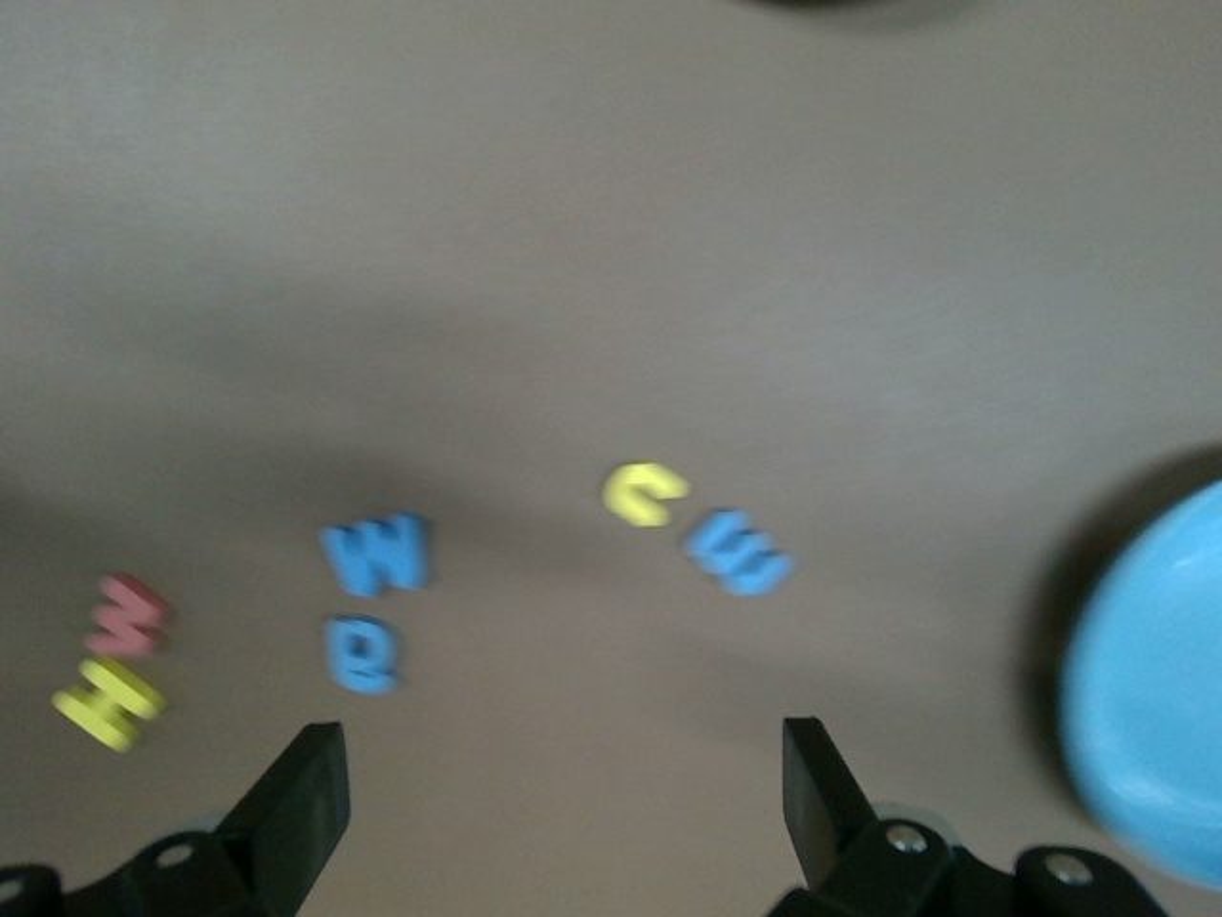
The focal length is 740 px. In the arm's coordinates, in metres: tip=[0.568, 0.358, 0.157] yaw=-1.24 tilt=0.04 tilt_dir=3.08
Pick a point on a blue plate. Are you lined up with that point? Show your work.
Blue plate: pixel (1142, 660)
Where the gripper would land: (592, 543)
Offset right in the picture ~ 0.241 m
Offset up in the picture ~ -0.054 m
Picture right, in the arm's axes = (cos(yaw), sin(yaw)) = (cos(-1.24), sin(-1.24)) = (0.325, -0.946)
Picture up, in the arm's axes = (-sin(yaw), cos(yaw)) = (0.946, 0.325)
Move = offset right * picture right + offset up * picture up = 0.241 * (0.325, -0.946) + (-0.054) * (0.946, 0.325) = (0.027, -0.246) m
New position = tip + move = (0.568, 0.358) + (0.027, -0.246) = (0.595, 0.112) m
Length of the move = sqrt(0.027**2 + (-0.246)**2) = 0.247 m
Lined up (within 0.02 m)? 0.247 >= 0.02, so no
